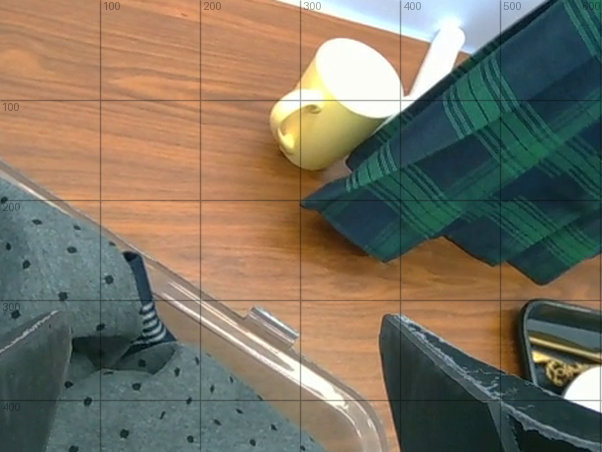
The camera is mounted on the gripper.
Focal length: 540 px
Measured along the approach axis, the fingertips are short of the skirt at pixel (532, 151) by 21.1 centimeters.
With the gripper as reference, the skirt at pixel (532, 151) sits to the right.
